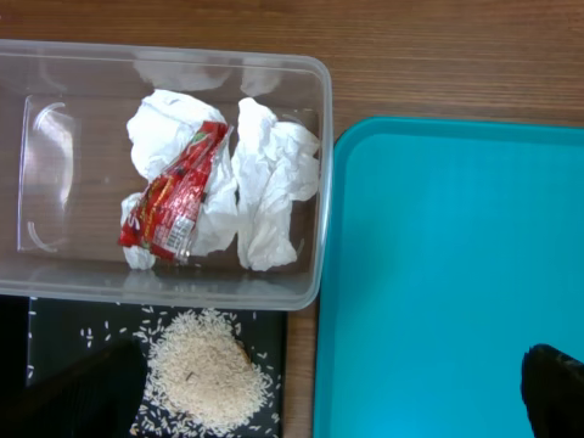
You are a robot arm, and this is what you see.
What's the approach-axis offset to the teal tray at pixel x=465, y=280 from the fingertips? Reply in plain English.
24.4 cm or so.
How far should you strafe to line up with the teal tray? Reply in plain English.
From here, 12.4 cm right.
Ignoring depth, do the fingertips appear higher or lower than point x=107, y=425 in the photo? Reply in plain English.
The fingertips are higher in the photo.
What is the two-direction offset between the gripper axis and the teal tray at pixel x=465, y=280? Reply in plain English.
Go 12.4 cm right and 14.6 cm down.
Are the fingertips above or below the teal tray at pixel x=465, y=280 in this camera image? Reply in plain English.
In the camera image, the fingertips are below the teal tray at pixel x=465, y=280.
